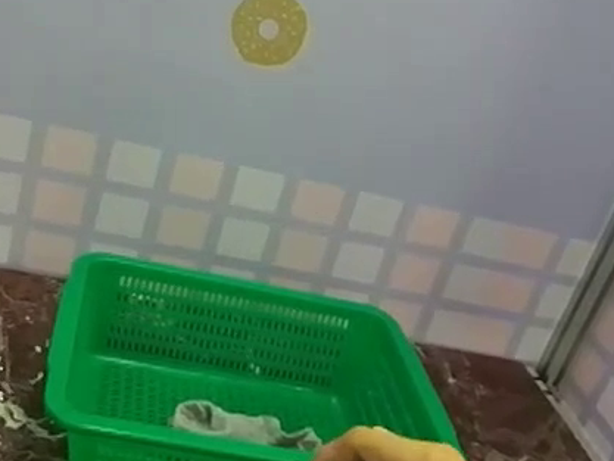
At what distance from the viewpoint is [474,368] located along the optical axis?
104.0cm

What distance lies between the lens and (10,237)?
919 millimetres

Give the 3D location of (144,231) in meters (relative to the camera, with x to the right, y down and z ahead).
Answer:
(-0.204, 0.001, 0.951)

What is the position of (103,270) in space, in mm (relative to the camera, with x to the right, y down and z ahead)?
(-205, 41, 764)

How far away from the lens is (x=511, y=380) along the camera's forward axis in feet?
3.427

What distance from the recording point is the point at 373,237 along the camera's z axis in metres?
1.011

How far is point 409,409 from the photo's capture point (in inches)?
29.61

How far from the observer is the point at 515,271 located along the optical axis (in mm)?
1071

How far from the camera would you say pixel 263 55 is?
880mm

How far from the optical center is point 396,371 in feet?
2.589

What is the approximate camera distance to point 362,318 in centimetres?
85.2
